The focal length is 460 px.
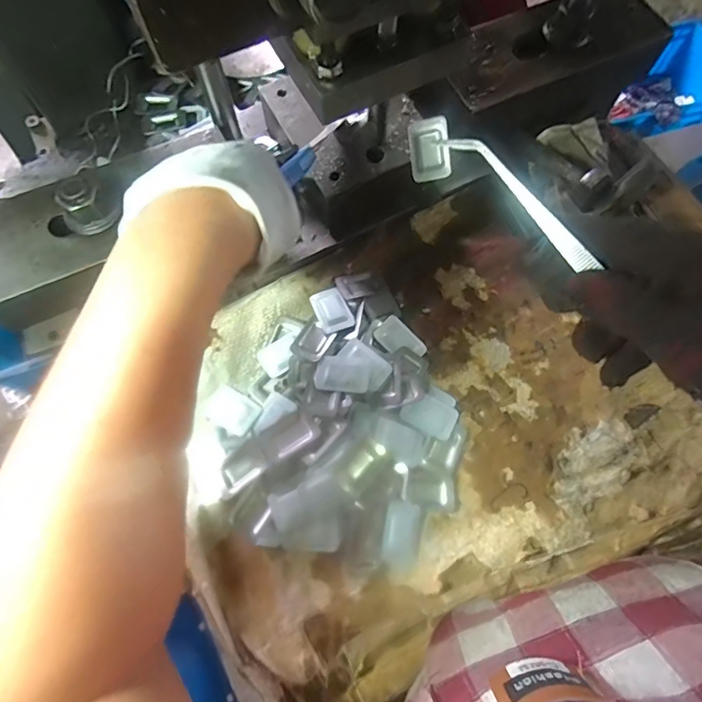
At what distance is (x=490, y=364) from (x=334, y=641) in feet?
0.738

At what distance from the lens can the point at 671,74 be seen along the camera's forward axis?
137.4cm

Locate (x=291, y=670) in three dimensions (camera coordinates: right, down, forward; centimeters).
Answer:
(-3.7, 19.9, 28.8)

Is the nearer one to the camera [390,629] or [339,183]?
[390,629]

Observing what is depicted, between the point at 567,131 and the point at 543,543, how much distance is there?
0.335 m

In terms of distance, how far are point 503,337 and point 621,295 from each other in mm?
115

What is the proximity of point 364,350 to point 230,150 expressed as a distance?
0.168 metres

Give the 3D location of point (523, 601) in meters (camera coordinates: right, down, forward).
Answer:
(0.098, 0.142, 0.262)

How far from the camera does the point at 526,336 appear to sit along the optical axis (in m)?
0.369

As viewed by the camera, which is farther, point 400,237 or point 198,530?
point 400,237

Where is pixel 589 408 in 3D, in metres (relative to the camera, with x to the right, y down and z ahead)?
(0.185, 0.045, 0.359)

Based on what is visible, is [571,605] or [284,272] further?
[284,272]

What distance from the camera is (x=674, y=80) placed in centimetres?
138.2

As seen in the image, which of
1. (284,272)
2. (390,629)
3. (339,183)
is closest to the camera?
(390,629)

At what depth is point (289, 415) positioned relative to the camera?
33.2cm

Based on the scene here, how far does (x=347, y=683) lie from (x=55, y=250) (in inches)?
13.30

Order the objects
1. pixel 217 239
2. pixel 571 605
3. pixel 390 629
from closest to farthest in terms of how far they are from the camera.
pixel 217 239, pixel 571 605, pixel 390 629

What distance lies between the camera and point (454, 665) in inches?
9.40

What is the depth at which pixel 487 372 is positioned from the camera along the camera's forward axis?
362 mm

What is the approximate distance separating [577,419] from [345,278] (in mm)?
213

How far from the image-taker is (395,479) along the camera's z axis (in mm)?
325

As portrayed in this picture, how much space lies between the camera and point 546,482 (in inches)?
13.45

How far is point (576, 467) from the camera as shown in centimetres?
34.6
